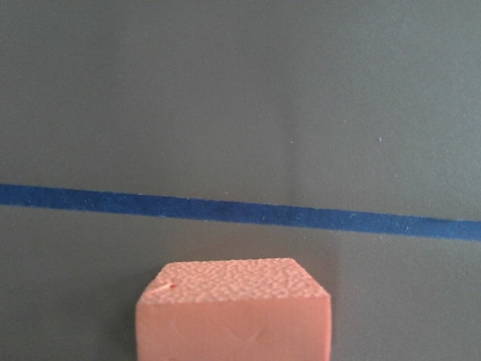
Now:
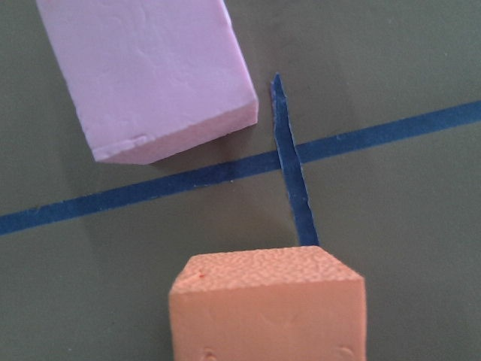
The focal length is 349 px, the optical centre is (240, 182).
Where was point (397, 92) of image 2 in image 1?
out of view
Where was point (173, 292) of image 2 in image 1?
moved
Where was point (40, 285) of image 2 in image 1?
out of view
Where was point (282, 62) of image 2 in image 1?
out of view
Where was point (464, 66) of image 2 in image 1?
[5, 144]
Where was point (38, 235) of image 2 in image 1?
out of view
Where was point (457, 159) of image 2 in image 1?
out of view
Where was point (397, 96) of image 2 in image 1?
out of view
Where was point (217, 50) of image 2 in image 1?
out of view
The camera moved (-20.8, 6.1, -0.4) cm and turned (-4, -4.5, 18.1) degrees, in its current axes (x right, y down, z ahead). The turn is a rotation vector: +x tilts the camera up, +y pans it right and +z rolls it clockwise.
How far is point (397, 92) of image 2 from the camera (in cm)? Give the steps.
In image 1: out of view, so can't triangulate
Depth: about 17.3 cm
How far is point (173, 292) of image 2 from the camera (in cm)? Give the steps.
In image 1: it moved, so can't triangulate
Depth: about 11.2 cm
